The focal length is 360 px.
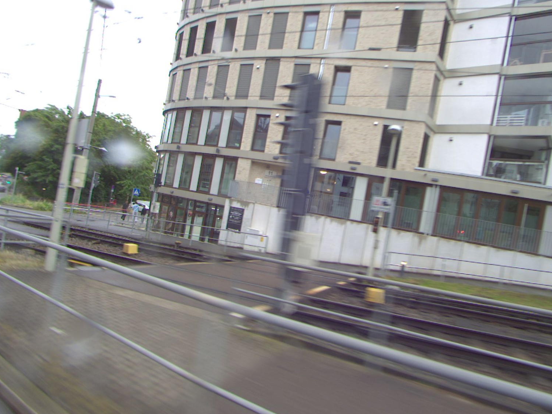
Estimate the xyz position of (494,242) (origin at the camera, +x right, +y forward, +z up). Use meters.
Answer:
(9.03, 14.46, -1.39)

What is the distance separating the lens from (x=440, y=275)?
14884 millimetres

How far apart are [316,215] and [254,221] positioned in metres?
3.28

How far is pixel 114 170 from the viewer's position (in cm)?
5579

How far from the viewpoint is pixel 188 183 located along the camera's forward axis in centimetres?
2406

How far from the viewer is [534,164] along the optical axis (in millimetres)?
16198

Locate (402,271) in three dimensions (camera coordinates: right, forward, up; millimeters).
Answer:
(4677, 13053, -2303)

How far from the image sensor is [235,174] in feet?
71.7

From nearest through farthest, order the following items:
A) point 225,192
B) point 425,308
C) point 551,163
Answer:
point 425,308
point 551,163
point 225,192

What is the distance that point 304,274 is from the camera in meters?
4.77

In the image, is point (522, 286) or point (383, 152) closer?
point (522, 286)

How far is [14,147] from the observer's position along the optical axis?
63.5m

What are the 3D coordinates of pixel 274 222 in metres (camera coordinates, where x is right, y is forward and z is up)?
(-0.05, 18.02, -0.76)

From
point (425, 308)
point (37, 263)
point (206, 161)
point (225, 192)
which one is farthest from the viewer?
point (206, 161)

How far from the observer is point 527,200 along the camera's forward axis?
16.1m

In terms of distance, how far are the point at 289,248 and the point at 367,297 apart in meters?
5.38

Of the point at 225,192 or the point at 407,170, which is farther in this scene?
the point at 225,192

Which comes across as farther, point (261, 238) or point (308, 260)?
point (261, 238)

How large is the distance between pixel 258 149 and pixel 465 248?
1199 centimetres

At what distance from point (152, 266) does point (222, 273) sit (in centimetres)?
192

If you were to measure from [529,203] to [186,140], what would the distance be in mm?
19932

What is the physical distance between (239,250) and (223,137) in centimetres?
765

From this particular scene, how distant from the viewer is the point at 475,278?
1449 centimetres
